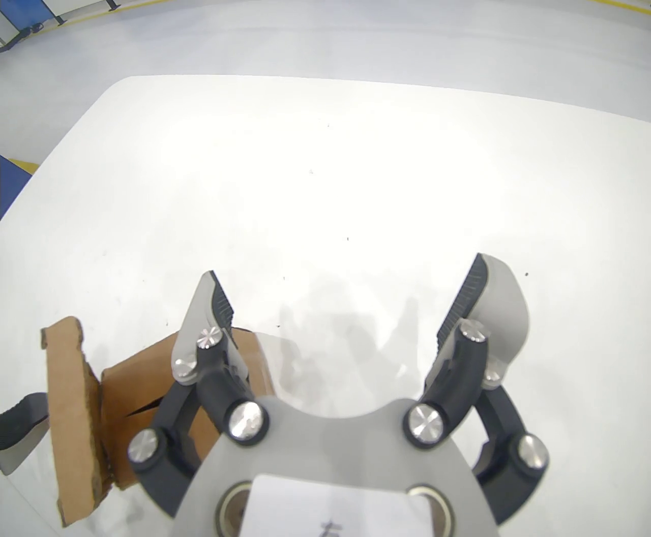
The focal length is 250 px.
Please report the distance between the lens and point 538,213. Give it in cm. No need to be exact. 24 cm, roughly.
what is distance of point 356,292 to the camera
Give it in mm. It's 234 mm away.
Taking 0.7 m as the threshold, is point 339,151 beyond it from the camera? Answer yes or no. no
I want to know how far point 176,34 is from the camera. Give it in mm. Estimated at 1995 mm.
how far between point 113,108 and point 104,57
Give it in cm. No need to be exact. About 292 cm.
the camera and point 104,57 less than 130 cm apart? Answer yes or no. no
